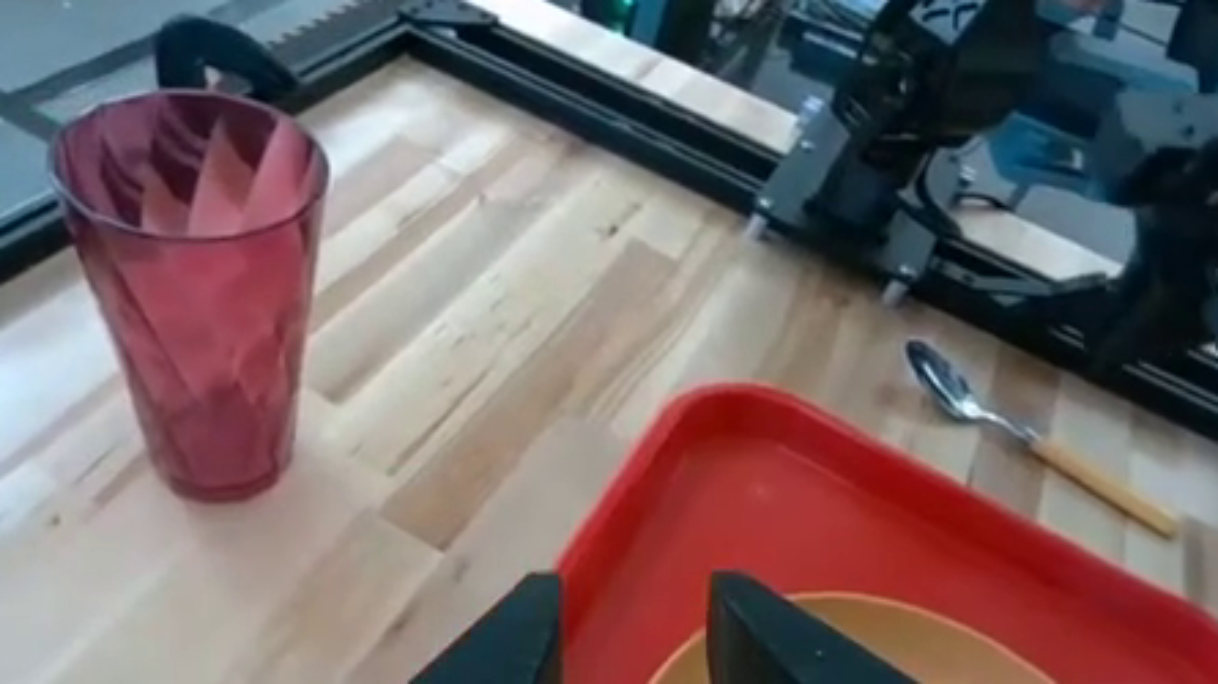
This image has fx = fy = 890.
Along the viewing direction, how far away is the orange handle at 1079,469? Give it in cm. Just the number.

54.6

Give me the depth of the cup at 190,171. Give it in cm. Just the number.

34.1

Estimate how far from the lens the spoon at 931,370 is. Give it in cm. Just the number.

56.6

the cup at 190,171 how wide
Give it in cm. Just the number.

8.2

